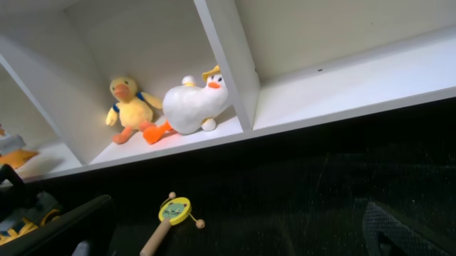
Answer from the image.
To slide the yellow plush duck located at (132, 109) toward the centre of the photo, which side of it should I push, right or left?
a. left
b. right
a
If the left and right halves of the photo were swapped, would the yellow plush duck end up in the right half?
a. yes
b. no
a
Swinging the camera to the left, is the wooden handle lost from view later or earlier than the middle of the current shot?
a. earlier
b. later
b
